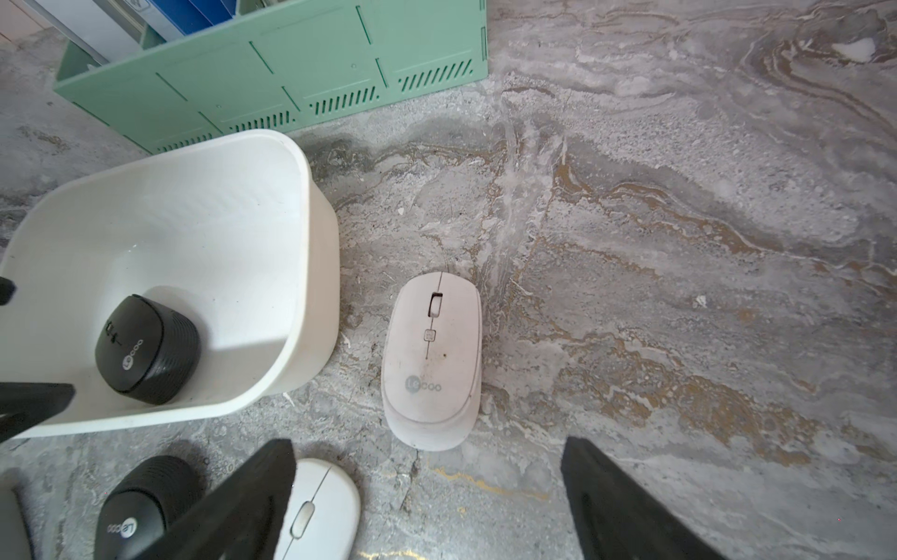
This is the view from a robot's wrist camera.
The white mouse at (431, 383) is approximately 5.8 centimeters in width.
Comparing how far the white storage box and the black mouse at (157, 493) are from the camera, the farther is the white storage box.
